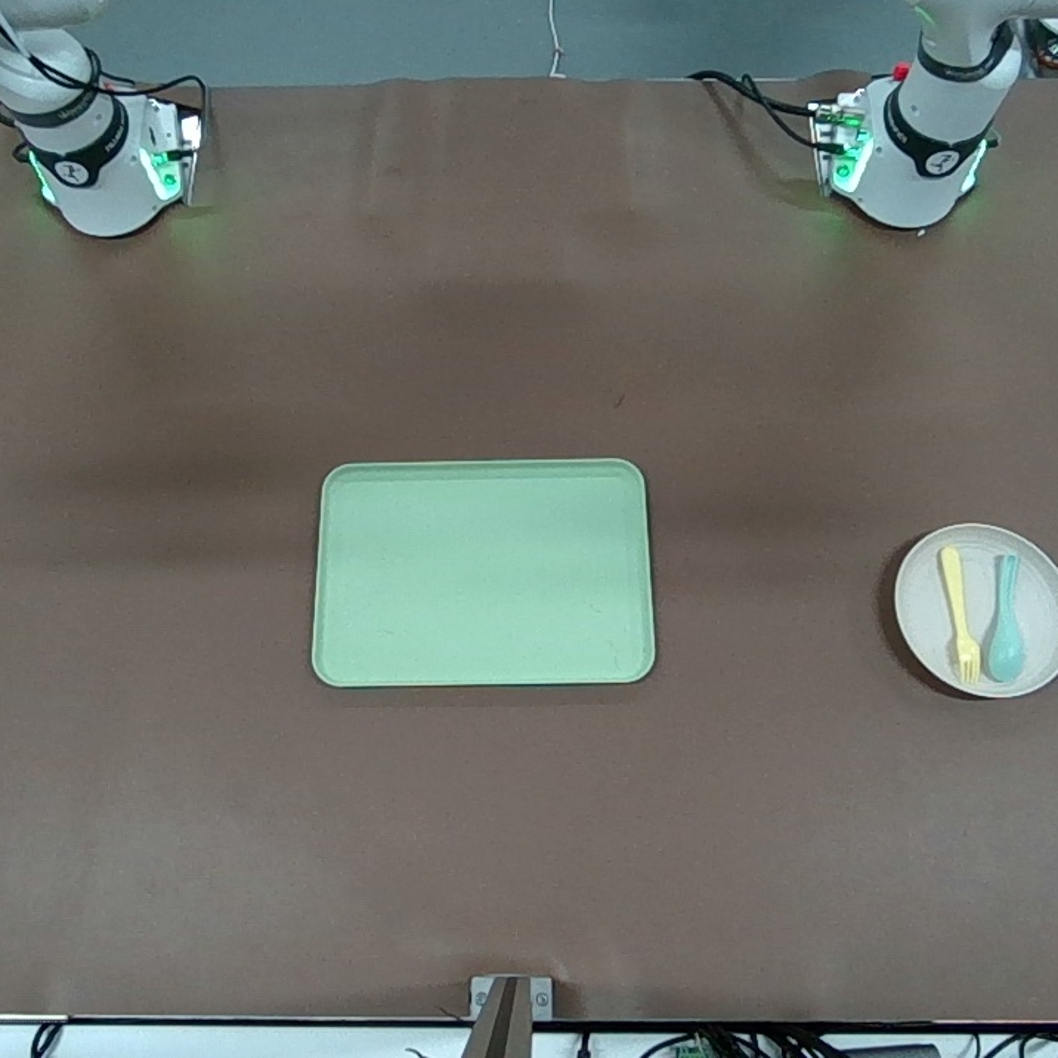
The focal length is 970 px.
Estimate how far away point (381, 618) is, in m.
1.107
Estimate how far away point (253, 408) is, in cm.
121.1
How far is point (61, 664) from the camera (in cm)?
110.1
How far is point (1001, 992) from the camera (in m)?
0.963
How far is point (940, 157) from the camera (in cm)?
117.3
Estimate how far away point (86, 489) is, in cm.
118.0
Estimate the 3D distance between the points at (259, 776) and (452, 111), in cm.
92.5
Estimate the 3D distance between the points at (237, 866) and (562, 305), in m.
0.765
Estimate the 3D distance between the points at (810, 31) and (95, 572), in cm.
227.7
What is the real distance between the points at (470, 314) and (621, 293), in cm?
19.7
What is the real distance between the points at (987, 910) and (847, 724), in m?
0.222
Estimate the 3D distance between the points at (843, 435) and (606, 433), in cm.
28.7
